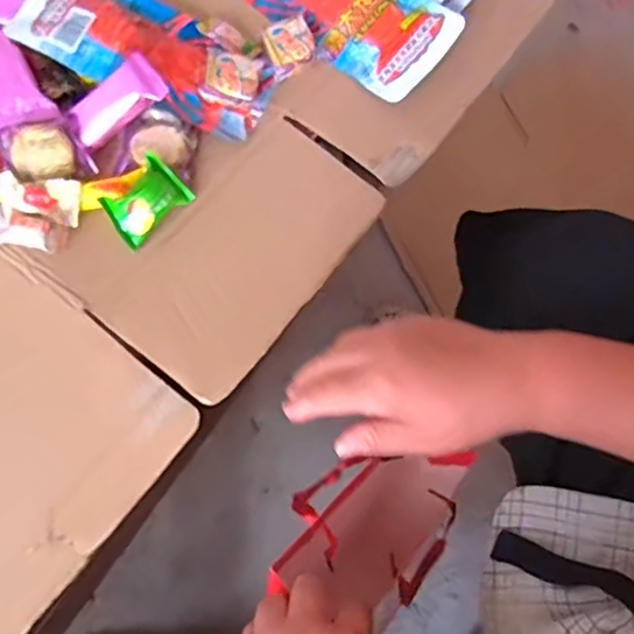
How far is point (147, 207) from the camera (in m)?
0.480
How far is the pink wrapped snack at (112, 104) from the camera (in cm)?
50.4
